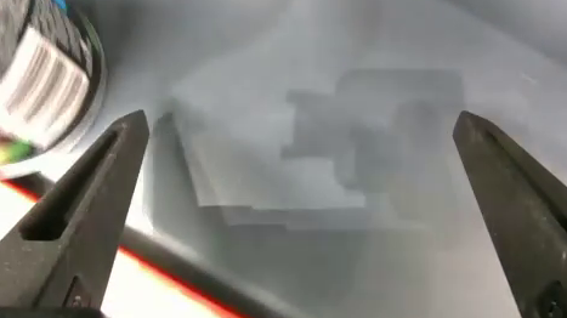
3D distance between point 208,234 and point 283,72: 0.064 meters.
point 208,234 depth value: 0.134 meters.
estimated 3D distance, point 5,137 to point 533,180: 0.140 meters.
